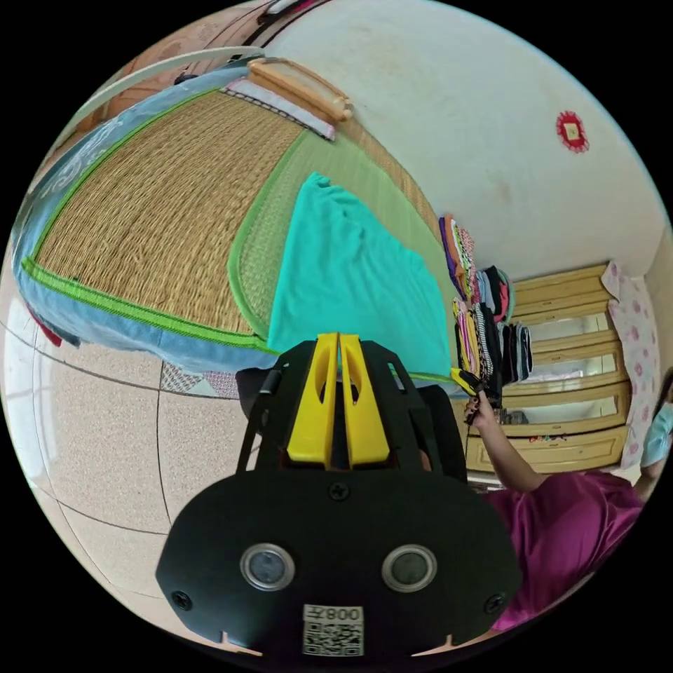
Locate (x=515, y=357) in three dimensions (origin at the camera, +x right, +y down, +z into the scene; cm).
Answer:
(195.6, 16.6, 165.6)

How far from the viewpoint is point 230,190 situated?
0.350 meters

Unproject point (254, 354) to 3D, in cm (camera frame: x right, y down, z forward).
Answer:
(-17.5, 2.5, 38.8)

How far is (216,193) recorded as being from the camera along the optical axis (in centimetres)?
32.6

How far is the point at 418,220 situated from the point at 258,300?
4.533ft

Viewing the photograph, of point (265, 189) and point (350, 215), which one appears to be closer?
point (265, 189)

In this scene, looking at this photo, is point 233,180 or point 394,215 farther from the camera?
point 394,215

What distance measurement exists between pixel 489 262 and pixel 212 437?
11.562 feet

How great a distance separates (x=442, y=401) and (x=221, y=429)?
1.333 metres

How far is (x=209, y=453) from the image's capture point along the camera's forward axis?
0.978 meters

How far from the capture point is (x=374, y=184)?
2.765ft

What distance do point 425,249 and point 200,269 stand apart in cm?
132.1

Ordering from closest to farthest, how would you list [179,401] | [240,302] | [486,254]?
[240,302], [179,401], [486,254]

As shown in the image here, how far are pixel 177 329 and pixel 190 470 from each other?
120.4 cm

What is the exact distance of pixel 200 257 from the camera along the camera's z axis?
30.7cm

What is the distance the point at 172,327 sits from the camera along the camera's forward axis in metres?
0.264

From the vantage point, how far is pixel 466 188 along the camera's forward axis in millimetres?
1260

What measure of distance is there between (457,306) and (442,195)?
110.1 cm

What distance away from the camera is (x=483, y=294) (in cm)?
213.4

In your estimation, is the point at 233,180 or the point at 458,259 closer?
the point at 233,180

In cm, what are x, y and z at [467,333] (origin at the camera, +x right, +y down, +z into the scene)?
(97.7, -6.6, 130.7)

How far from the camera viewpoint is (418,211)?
1259 millimetres

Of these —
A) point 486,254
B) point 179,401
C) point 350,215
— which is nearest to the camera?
point 350,215
